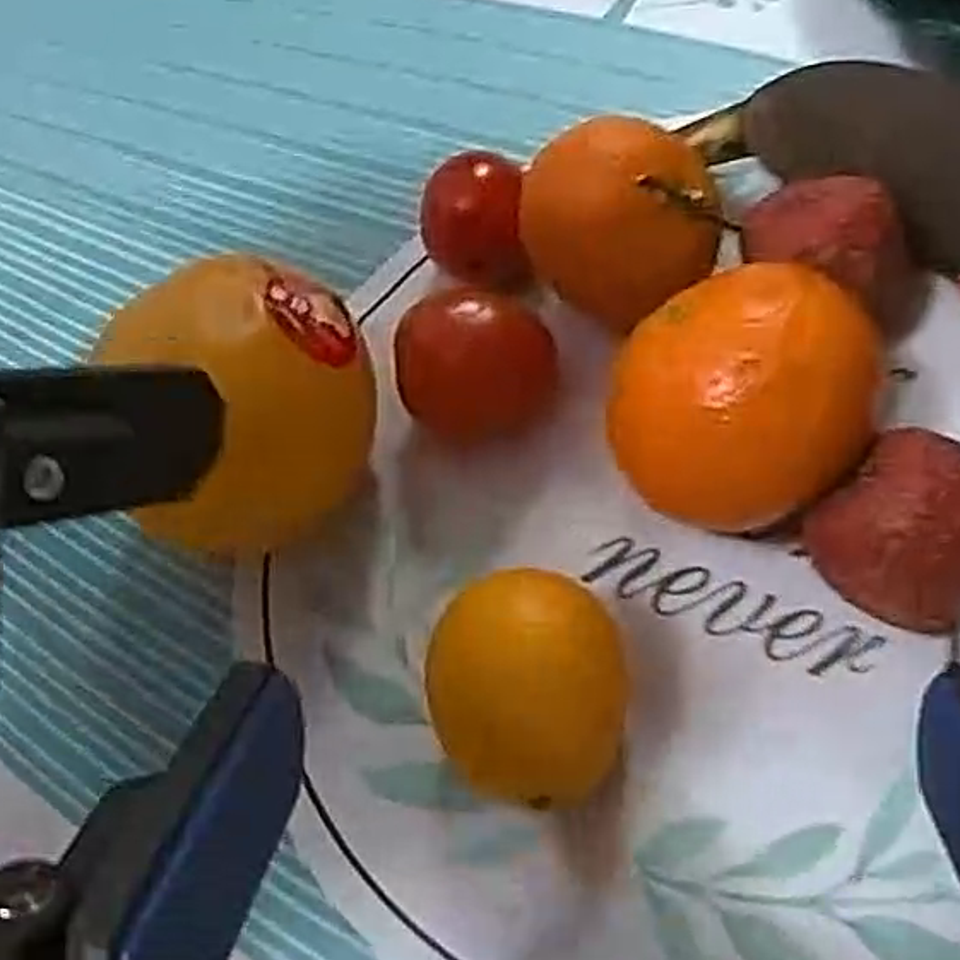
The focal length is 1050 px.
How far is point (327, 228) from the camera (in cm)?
23.8
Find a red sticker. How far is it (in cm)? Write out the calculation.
Pixel: (315, 322)
Edge pixels: (271, 276), (353, 358)
Size in pixels = √((353 - 271)² + (358 - 276)²) = 116 px
Physical size ≈ 2.0 cm
Distance from the camera = focal length · physical size / size in pixels = 1050 · 2.0 / 116 = 18.1 cm
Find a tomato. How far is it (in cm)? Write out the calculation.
Pixel: (478, 360)
Edge pixels: (395, 373), (556, 353)
Size in pixels = √((556 - 395)² + (373 - 353)²) = 162 px
Physical size ≈ 3.0 cm
Distance from the camera = focal length · physical size / size in pixels = 1050 · 3.0 / 162 = 19.4 cm
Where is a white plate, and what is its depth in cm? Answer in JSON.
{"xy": [753, 924], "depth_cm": 14.5}
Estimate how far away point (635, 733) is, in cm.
16.5
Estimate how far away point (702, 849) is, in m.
0.153
